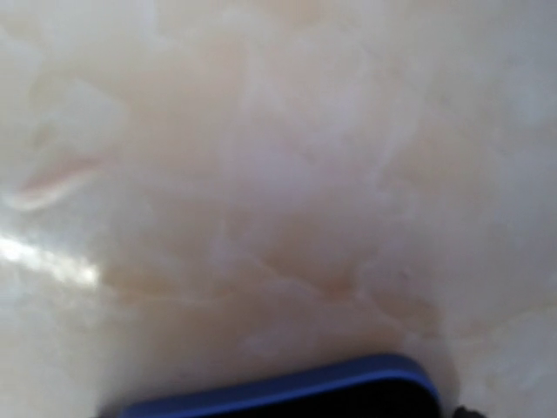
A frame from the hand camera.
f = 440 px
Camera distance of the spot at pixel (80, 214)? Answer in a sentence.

Looking through the camera, the spot at pixel (80, 214) is about 79 mm away.

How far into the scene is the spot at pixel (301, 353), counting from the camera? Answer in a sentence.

Relative to the camera, the spot at pixel (301, 353) sits at a depth of 88 mm.

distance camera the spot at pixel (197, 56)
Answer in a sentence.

Judging by eye, the spot at pixel (197, 56) is 72 mm from the camera.

